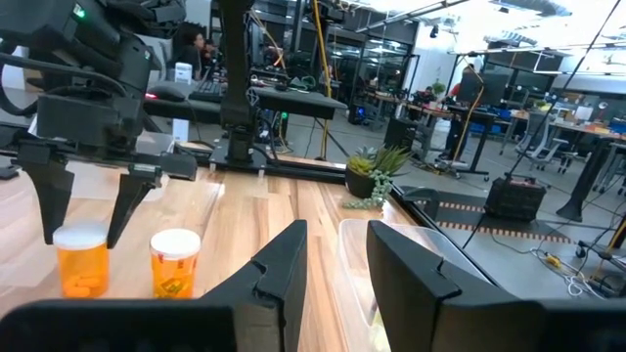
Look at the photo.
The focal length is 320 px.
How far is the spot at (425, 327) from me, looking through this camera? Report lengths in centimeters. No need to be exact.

7 cm

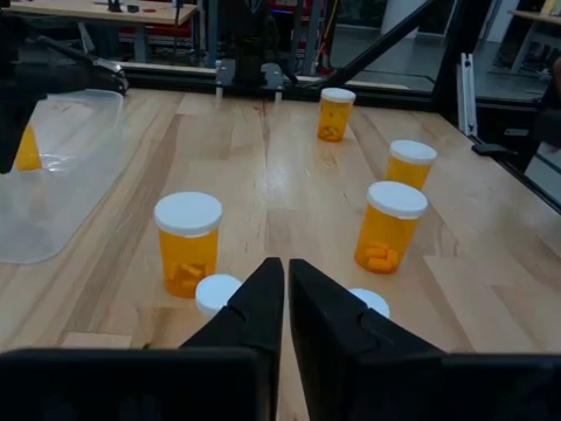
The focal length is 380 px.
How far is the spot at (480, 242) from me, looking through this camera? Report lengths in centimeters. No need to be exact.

39 cm

